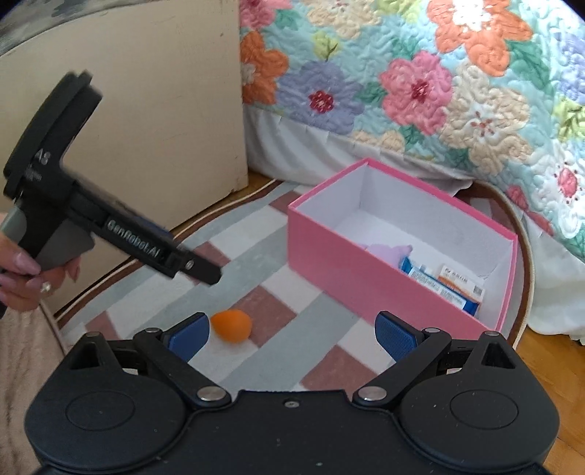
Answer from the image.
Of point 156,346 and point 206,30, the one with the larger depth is point 206,30.
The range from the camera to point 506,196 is 13 inches.
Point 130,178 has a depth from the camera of 14 inches.
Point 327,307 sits 14 inches from the camera.
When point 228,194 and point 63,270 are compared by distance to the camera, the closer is point 63,270.
